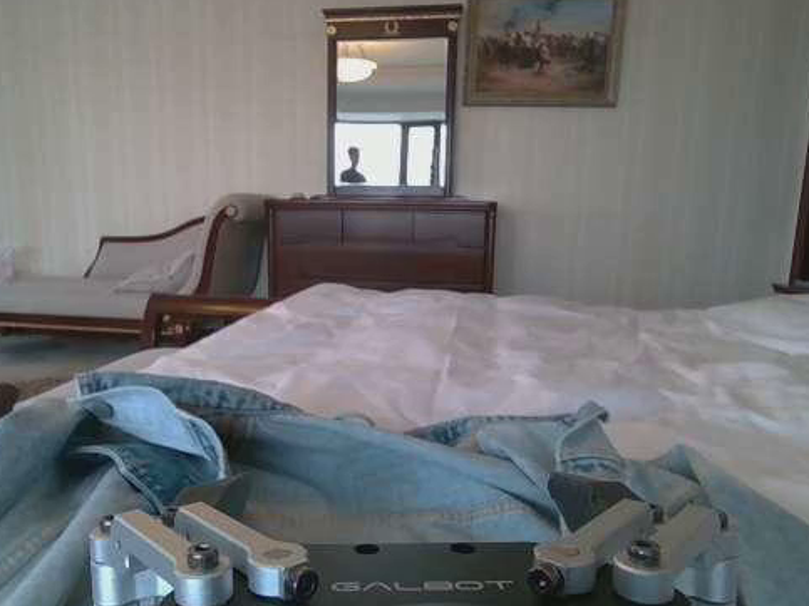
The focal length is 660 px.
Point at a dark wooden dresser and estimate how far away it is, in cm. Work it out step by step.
Pixel: (384, 243)
Edges: (269, 248), (492, 243)
Size in pixels = sqrt((492 - 269)^2 + (248 - 243)^2) = 223 px
Physical size: about 112.8 cm
Distance from the camera = focal length * physical size / size in pixels = 660 * 112.8 / 223 = 333.8 cm
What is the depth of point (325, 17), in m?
3.525
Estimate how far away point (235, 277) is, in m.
3.486
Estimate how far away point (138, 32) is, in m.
3.764
